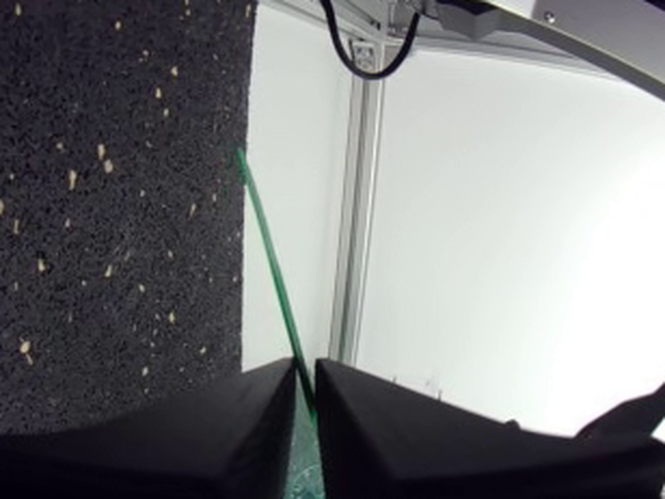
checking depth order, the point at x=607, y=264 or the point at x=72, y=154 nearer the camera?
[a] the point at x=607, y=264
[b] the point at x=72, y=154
b

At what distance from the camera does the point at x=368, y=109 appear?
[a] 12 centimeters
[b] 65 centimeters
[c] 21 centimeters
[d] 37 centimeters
b

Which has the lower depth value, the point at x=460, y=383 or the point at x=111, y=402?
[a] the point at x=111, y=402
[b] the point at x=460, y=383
a

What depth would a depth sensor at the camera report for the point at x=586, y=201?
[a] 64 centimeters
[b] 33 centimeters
a

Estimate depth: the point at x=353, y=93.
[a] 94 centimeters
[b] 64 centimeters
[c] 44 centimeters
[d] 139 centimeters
b

